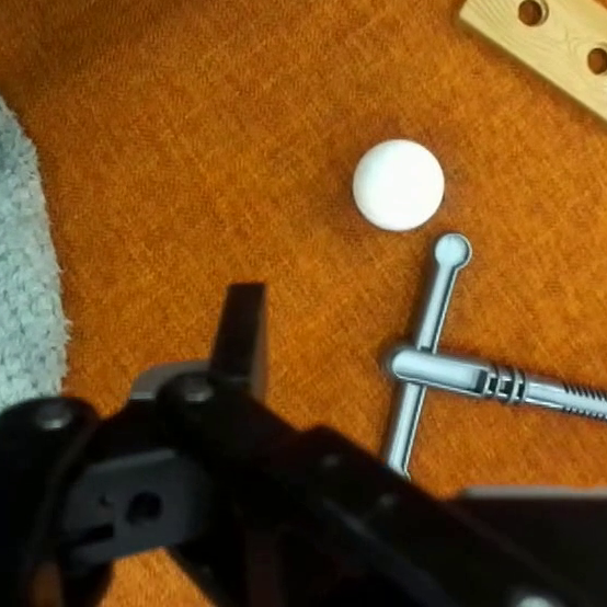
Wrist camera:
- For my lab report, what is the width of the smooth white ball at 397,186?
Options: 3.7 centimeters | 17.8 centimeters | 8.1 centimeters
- 3.7 centimeters
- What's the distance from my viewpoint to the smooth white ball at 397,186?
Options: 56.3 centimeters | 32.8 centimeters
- 32.8 centimeters
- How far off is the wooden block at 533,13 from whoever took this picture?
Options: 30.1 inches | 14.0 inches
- 14.0 inches
